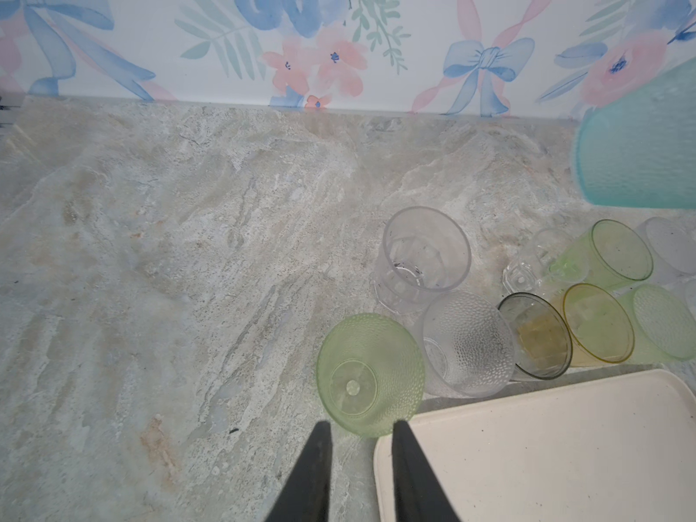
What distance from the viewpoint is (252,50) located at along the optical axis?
41.1 centimetres

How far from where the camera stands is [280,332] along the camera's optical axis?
307mm

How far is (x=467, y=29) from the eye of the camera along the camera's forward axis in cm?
41.9

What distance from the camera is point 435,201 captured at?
412 mm

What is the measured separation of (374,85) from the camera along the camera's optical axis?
47.1 cm

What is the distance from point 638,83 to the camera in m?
0.523

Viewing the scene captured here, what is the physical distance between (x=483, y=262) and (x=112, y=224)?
0.438 metres

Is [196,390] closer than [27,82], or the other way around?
[196,390]

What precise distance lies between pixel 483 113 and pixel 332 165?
32.7 centimetres

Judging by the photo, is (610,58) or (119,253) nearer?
(119,253)

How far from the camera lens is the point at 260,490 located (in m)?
0.247

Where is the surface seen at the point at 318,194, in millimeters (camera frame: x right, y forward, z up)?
(-38, 391, 81)

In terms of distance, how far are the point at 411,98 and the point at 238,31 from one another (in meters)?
0.269

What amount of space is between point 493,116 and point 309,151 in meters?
0.367

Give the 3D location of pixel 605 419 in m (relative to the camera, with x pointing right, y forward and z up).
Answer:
(0.281, 0.300, -0.161)

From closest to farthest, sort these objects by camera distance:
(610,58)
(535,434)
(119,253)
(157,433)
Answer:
(157,433)
(535,434)
(119,253)
(610,58)

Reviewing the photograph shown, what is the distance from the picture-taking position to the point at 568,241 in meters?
0.409
